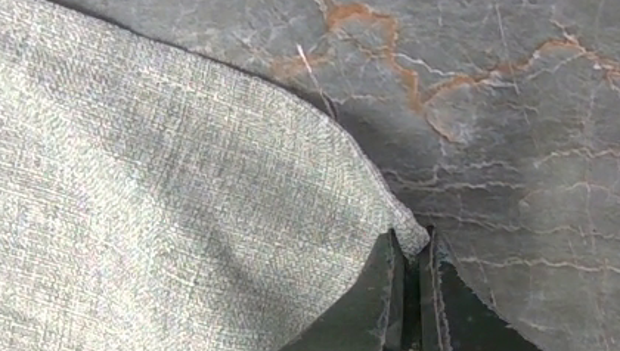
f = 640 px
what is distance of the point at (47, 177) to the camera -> Depth: 16.4 centimeters.
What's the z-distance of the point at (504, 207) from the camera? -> Roughly 14.6 centimeters from the viewpoint.
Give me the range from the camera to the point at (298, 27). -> It's roughly 14.7 centimeters from the lens.
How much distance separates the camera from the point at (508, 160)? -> Close to 14.4 centimeters.
